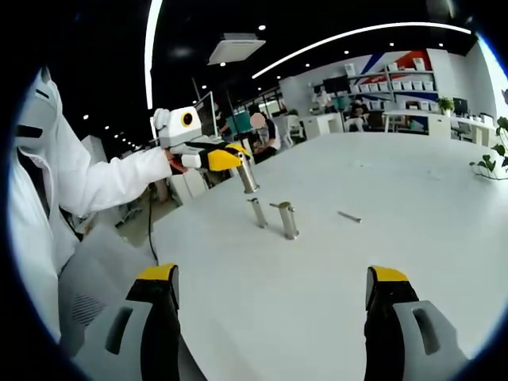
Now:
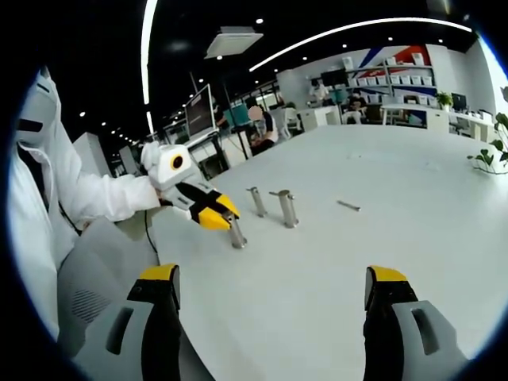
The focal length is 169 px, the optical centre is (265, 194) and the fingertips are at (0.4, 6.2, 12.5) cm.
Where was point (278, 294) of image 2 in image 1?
[277, 304]
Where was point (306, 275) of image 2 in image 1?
[306, 287]
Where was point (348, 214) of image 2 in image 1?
[349, 225]
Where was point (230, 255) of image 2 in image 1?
[230, 264]
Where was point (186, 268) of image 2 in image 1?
[185, 272]
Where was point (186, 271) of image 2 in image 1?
[184, 276]
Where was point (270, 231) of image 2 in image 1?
[270, 242]
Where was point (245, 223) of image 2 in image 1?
[246, 234]
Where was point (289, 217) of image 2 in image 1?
[289, 229]
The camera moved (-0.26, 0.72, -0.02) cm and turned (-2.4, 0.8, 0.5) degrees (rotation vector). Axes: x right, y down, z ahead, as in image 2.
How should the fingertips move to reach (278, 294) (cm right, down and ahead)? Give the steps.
In image 1: (277, 304)
Lens distortion: too large to triangulate
Depth ≈ 18.0 cm
Right of the camera ≈ 1.6 cm
Down from the camera ≈ 12.2 cm
Offset = (right, down, depth) - fingertips = (1.6, 12.2, 18.0) - (0.4, 6.2, 12.5) = (1.2, 6.0, 5.5) cm
Between the fingers? no
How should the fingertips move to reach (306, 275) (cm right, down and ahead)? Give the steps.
In image 1: (306, 287)
Lens distortion: too large to triangulate
Depth ≈ 19.2 cm
Right of the camera ≈ 5.3 cm
Down from the camera ≈ 10.4 cm
Offset = (right, down, depth) - fingertips = (5.3, 10.4, 19.2) - (0.4, 6.2, 12.5) = (4.9, 4.2, 6.7) cm
Between the fingers? no
